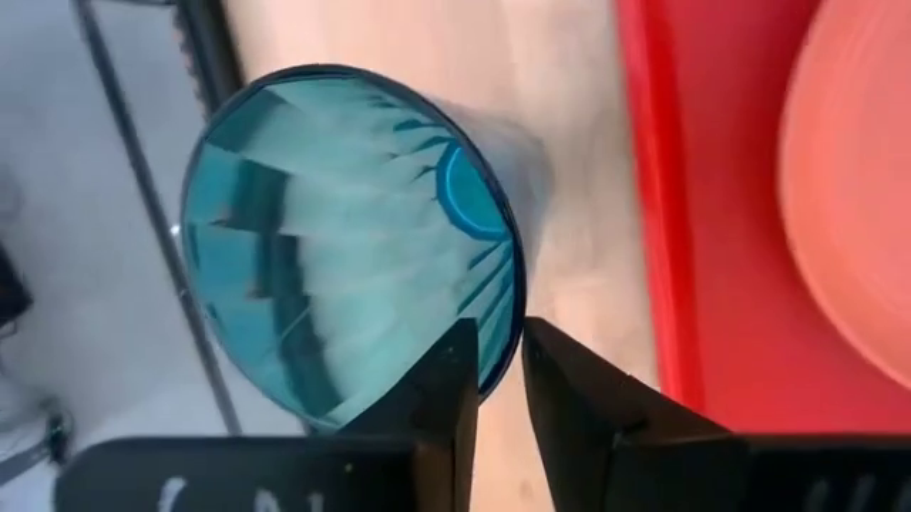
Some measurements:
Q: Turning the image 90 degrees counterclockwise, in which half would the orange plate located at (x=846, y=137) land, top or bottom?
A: top
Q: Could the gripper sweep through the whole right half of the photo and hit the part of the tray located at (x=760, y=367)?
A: yes
